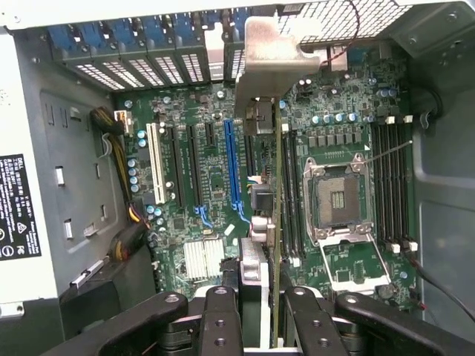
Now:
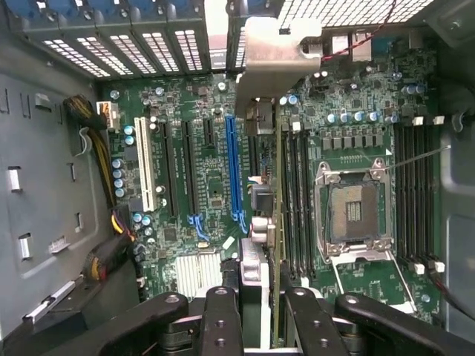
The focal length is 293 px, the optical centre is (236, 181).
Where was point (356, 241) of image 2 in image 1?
[341, 226]
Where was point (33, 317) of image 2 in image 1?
[76, 284]
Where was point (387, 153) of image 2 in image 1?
[366, 148]
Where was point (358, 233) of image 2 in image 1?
[342, 219]
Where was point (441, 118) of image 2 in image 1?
[410, 117]
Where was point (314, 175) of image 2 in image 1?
[302, 169]
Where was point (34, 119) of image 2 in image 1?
[70, 128]
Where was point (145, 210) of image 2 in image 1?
[157, 202]
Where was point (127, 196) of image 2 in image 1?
[141, 191]
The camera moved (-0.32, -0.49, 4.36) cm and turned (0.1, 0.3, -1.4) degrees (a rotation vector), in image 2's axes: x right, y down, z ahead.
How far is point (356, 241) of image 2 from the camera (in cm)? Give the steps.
In image 1: (341, 226)
Lens distortion: small
Without the rotation = (341, 226) rotated by (-0.1, -0.3, 1.4) degrees = (338, 229)
Parallax in x = 338 - 356 = -18 px
Pixels from centre = 338 - 236 = 102 px
Depth = (focal length * move right - pixels from centre * move ahead) / parallax = (293 * (-0.32) - 102 * 4.36) / (-18) = (-93.76 - 444.72) / (-18) = -538.48 / (-18) = 29.9 cm
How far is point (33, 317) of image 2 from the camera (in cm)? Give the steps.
In image 1: (76, 284)
Lens distortion: small
Without the rotation = (76, 284) rotated by (-0.1, -0.3, 1.4) degrees = (71, 281)
Parallax in x = 71 - 33 = 38 px
Pixels from centre = 71 - 236 = -165 px
Depth = (focal length * move right - pixels from centre * move ahead) / parallax = (293 * (-0.32) - (-165) * 4.36) / 38 = (-93.76 - (-719.4)) / 38 = 625.64 / 38 = 16.5 cm
